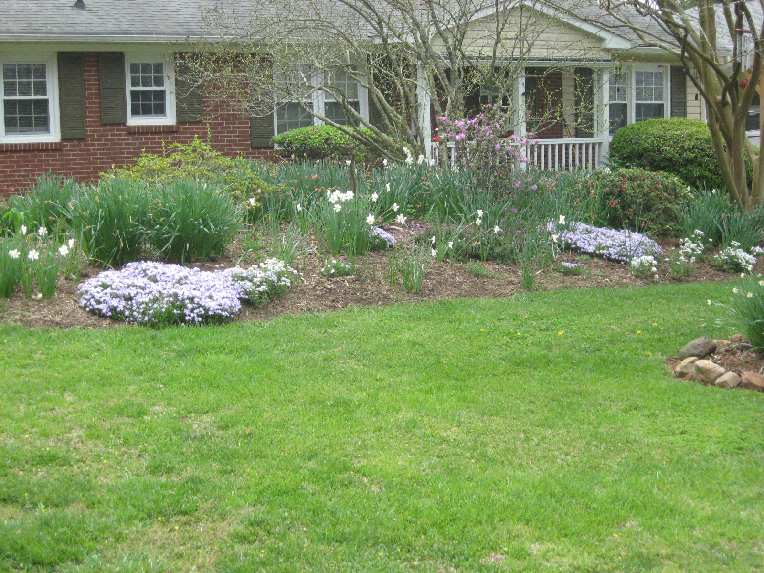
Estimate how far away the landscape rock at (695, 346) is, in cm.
585.2
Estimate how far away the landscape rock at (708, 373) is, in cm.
542.2
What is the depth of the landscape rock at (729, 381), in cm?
532.2
